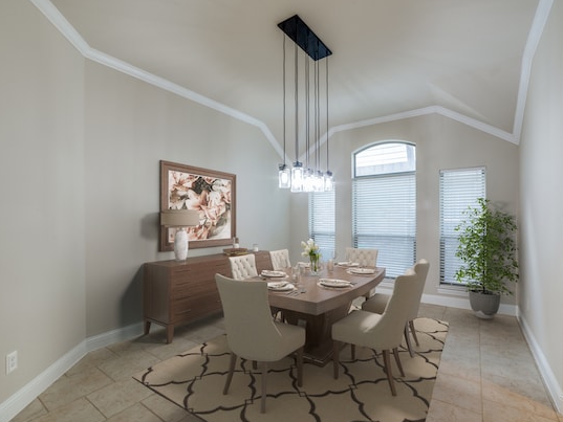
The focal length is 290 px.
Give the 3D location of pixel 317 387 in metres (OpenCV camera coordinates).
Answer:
(0.30, 1.45, 2.35)

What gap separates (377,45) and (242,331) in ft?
9.90

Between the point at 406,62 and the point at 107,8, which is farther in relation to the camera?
the point at 406,62

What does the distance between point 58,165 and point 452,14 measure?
3.68 metres

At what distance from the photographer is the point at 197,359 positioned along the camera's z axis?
286 centimetres

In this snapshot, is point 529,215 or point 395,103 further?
point 395,103

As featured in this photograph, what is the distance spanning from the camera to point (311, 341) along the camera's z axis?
9.71 ft

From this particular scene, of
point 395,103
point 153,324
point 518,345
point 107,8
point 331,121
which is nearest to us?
point 107,8

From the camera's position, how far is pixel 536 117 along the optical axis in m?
2.81

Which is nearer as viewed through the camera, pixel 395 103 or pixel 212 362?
pixel 212 362

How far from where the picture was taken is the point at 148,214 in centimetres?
365

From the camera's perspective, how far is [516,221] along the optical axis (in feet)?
13.0

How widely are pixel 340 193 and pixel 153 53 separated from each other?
373cm

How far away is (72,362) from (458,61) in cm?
499

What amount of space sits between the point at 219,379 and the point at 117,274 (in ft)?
5.68

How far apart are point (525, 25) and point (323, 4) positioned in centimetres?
180

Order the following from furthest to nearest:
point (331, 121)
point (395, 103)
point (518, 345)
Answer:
point (331, 121)
point (395, 103)
point (518, 345)

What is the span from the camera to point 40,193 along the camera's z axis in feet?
8.05

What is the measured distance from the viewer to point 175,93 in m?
4.00

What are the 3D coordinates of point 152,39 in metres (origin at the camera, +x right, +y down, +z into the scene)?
(-1.28, -1.72, 2.97)

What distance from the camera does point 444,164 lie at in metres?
4.53

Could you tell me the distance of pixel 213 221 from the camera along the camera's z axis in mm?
4437

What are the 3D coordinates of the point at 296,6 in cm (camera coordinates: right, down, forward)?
(13, -173, 247)
